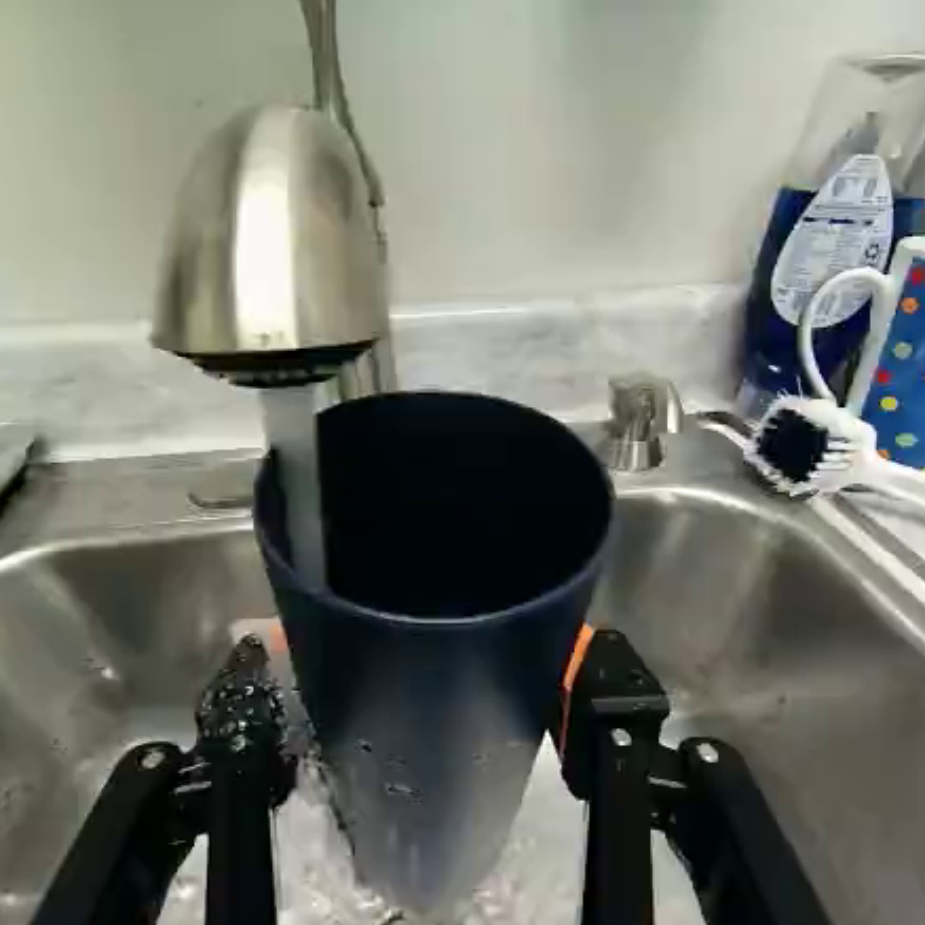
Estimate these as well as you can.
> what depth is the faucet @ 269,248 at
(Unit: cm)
10.0 centimeters
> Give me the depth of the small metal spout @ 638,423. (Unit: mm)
359 millimeters
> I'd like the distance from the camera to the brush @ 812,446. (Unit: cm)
31.3 centimeters
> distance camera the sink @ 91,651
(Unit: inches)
13.8 inches
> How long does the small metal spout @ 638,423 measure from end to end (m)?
0.069 meters
